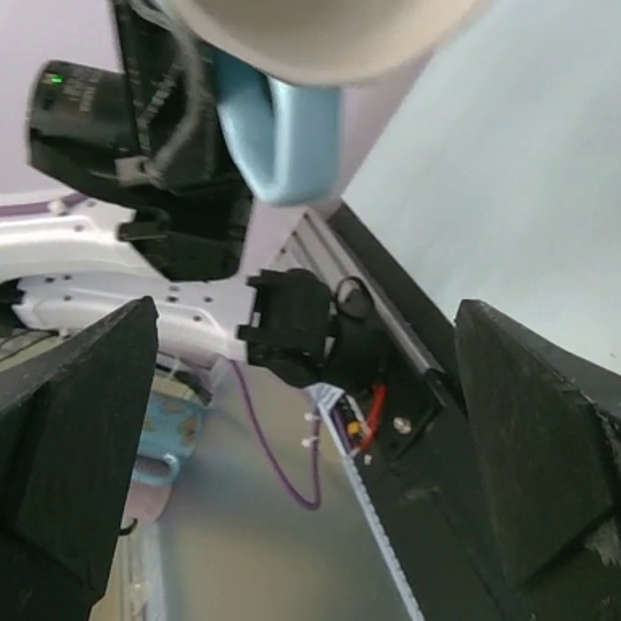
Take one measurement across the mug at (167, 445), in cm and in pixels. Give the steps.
Physical span ~ 12.0 cm
Opposite edges: (158, 485), (178, 397)
Span in the image = sqrt((178 - 158)**2 + (485 - 397)**2) = 90 px
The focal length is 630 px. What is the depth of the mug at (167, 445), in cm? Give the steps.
Distance from the camera = focal length * physical span / span in the image = 630 * 12.0 / 90 = 84.0 cm
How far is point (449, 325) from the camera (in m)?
0.56
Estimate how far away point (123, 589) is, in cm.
87.5
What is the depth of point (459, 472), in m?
0.47
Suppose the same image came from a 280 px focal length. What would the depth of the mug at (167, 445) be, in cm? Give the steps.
Distance from the camera = focal length * physical span / span in the image = 280 * 12.0 / 90 = 37.3 cm
